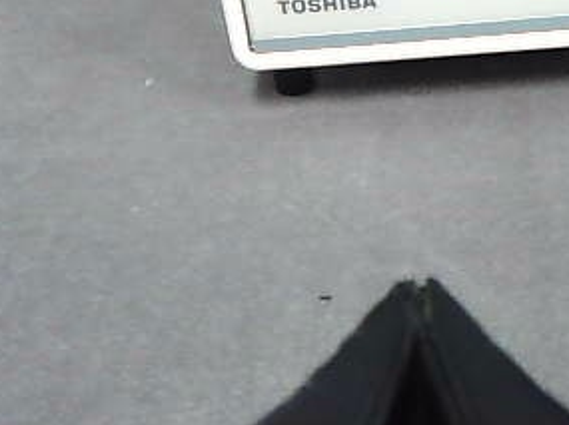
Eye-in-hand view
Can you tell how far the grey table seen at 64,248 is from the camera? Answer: Approx. 366 millimetres
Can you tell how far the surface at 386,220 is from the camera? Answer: Approx. 345 millimetres
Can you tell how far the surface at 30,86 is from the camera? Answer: Approx. 482 millimetres
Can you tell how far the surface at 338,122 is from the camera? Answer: Approx. 407 millimetres
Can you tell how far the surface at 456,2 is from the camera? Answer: Approx. 375 millimetres
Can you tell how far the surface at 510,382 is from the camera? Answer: Approx. 97 millimetres
